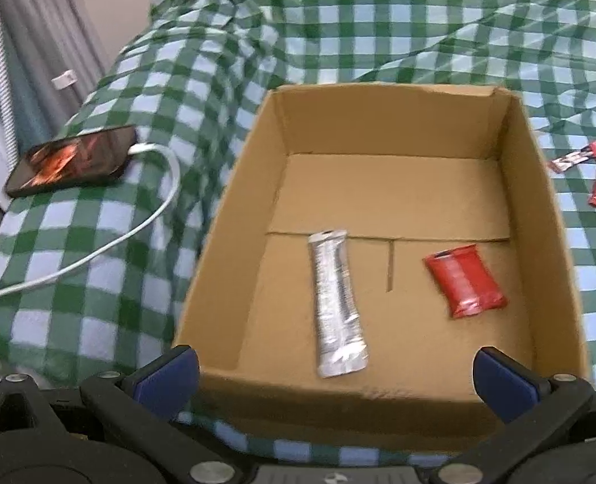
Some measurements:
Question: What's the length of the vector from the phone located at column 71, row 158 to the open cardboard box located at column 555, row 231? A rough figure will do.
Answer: About 46 cm

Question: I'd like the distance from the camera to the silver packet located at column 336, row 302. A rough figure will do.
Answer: About 38 cm

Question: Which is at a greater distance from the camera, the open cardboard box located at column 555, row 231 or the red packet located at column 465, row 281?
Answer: The red packet

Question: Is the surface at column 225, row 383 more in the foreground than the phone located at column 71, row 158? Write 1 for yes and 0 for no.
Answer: 1

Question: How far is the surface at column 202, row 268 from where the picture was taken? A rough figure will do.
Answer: About 32 cm

